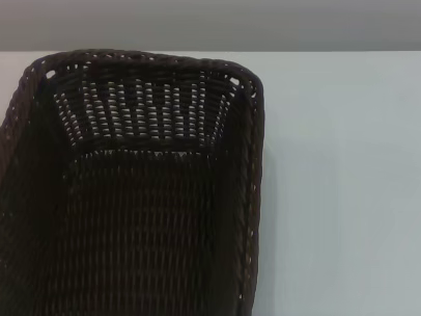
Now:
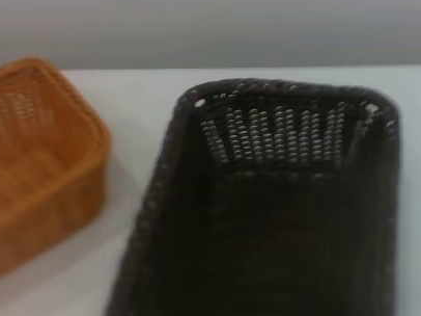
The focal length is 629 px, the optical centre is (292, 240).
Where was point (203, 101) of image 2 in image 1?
[54, 72]
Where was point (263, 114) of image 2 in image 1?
[121, 88]
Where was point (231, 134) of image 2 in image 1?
[87, 109]
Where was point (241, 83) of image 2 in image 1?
[95, 54]
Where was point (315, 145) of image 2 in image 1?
[178, 121]
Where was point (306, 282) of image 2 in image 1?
[170, 258]
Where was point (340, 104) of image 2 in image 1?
[201, 77]
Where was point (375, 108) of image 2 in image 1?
[237, 82]
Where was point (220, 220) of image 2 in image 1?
[76, 200]
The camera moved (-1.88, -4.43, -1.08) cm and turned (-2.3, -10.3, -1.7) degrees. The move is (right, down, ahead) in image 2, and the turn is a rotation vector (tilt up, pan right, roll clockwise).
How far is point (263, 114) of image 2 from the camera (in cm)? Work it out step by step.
In image 1: (121, 88)
Lens distortion: small
Without the rotation = (121, 88) rotated by (2.3, 10.3, 1.7) degrees = (242, 63)
Disparity in y = 63 - 114 = -51 px
Pixels from centre = 63 - 240 = -177 px
Depth = (focal length × move down - pixels from centre × move ahead) / disparity = (629 × (-4.43) - (-177) × (-1.08)) / (-51) = (-2786.47 - 191.16) / (-51) = -2977.63 / (-51) = 58.4 cm
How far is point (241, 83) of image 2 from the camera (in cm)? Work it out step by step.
In image 1: (95, 54)
Lens distortion: small
Without the rotation = (95, 54) rotated by (2.3, 10.3, 1.7) degrees = (218, 30)
Disparity in y = 30 - 83 = -53 px
Pixels from centre = 30 - 240 = -210 px
Depth = (focal length × move down - pixels from centre × move ahead) / disparity = (629 × (-4.43) - (-210) × (-1.08)) / (-53) = (-2786.47 - 226.8) / (-53) = -3013.27 / (-53) = 56.9 cm
